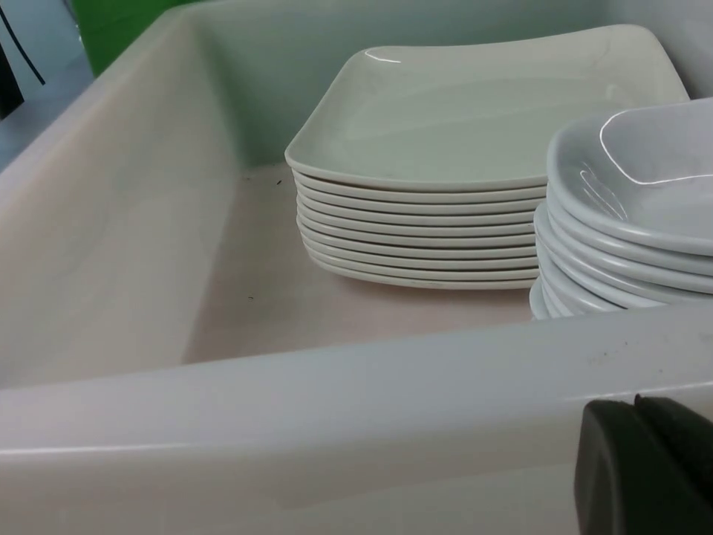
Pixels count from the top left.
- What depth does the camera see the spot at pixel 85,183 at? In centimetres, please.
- About 33.3 centimetres
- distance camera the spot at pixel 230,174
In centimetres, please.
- About 57.0 centimetres
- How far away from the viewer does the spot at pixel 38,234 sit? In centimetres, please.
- About 29.0 centimetres
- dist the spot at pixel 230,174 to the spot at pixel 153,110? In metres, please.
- About 0.143 metres
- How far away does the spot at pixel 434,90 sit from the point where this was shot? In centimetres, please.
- About 48.3 centimetres
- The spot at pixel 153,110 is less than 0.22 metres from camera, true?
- No
